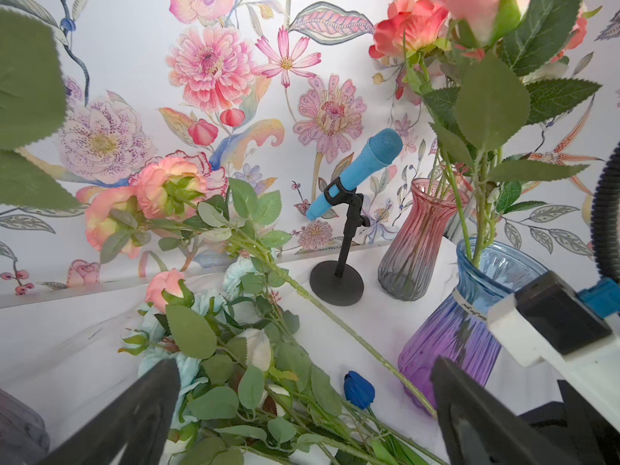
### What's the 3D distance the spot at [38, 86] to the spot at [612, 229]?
10.7 in.

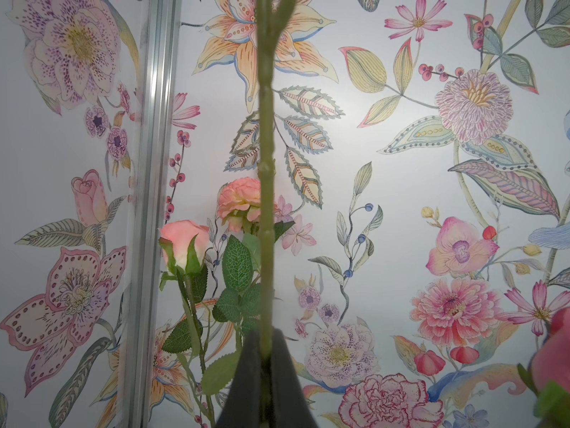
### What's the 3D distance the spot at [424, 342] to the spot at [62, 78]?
23.0 in.

